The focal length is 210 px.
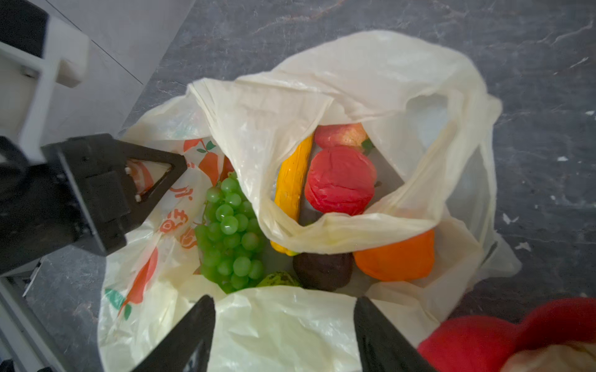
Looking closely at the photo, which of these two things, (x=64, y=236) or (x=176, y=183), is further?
(x=176, y=183)

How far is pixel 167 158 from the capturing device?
0.183 m

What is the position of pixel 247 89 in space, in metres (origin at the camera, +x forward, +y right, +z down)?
(0.130, -0.024, -0.057)

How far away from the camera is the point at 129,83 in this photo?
0.474 metres

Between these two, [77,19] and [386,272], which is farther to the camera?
[77,19]

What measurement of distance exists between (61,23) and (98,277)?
326 mm

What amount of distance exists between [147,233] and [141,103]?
34.7 centimetres

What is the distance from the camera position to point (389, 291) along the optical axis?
0.555 ft

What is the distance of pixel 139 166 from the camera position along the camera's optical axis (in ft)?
0.552

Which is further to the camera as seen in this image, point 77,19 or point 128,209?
point 77,19

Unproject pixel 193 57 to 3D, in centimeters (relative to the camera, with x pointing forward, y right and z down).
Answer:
(40.5, -17.7, -23.5)

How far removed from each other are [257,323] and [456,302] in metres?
0.146

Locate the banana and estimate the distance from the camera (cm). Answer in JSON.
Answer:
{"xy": [292, 180], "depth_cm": 23.1}

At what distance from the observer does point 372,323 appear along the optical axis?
0.074 meters

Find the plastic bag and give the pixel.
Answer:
(322,232)

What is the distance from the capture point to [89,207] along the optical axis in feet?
0.395

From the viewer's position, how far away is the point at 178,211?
8.10 inches

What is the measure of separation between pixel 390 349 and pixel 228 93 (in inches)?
5.47

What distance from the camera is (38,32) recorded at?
12.6cm
